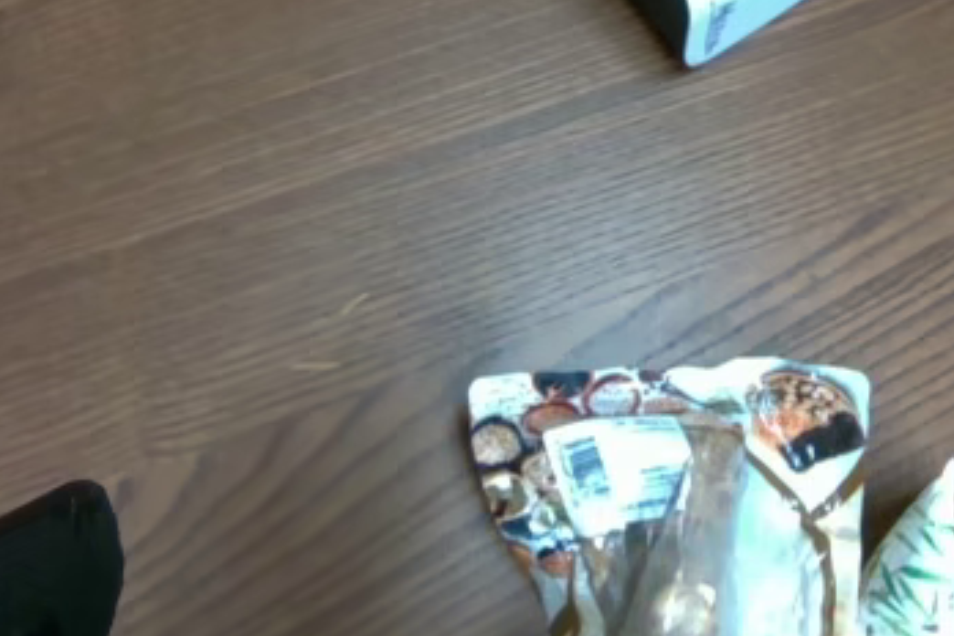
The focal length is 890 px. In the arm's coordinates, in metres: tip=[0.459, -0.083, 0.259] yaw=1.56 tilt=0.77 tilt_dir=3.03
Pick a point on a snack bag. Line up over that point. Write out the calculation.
Snack bag: pixel (673, 481)
Going straight down, the gripper lands at: (504, 513)
Gap right in the image ≈ 0.057 m
Gap up in the image ≈ 0.011 m
Image right, in the arm's axes = (cos(yaw), sin(yaw)) = (cos(1.56), sin(1.56)) = (0.011, 1.000)
Image up, in the arm's axes = (-sin(yaw), cos(yaw)) = (-1.000, 0.011)
Move = gap right × image right + gap up × image up = 0.057 × (0.011, 1.000) + 0.011 × (-1.000, 0.011) = (-0.010, 0.057) m
New position = tip + move = (0.459, -0.083) + (-0.010, 0.057) = (0.449, -0.026) m
Distance to move = √((-0.010)² + 0.057²) = 0.058 m
Lined up to begin with (within 0.02 m)? 0.058 ≥ 0.02, so no
